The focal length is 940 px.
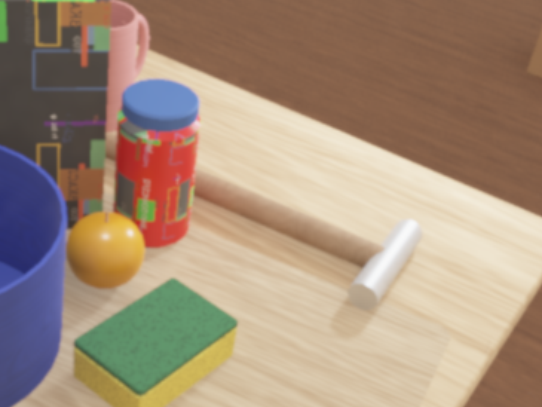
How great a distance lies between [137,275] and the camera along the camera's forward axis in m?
0.79

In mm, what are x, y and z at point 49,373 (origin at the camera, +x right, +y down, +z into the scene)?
(-164, 126, 682)

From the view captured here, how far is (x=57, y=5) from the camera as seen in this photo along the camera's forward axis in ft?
2.28

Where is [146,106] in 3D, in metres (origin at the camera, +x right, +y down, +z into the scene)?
(-0.099, -0.077, 0.747)

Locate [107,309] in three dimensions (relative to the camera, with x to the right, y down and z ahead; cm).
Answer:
(-13.1, 8.5, 74.6)

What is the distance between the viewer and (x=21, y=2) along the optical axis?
0.69m

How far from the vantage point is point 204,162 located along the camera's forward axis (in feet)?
3.08

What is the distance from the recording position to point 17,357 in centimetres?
62.6

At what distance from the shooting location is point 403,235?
84.1 centimetres

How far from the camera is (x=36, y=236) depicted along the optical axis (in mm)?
726

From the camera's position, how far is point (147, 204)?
0.78 metres

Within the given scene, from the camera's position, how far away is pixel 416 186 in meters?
0.96
